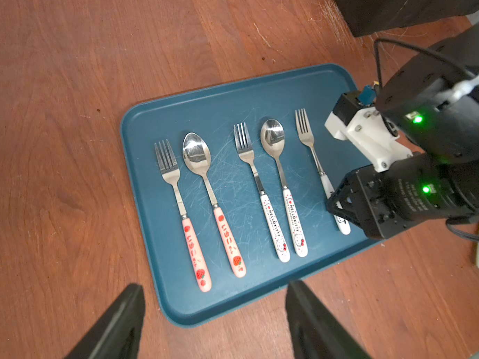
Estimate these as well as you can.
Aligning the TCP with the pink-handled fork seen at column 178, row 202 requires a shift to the left.
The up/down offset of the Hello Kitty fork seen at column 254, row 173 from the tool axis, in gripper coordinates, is 8.1 centimetres down.
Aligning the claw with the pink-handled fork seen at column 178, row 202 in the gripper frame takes 5.1 centimetres left and 9.7 centimetres down.
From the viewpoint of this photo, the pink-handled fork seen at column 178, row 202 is 29.9 centimetres away.
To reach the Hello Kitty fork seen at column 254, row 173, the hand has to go right.
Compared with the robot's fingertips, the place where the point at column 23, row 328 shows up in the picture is lower.
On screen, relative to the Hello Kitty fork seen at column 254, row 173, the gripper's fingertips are lower.
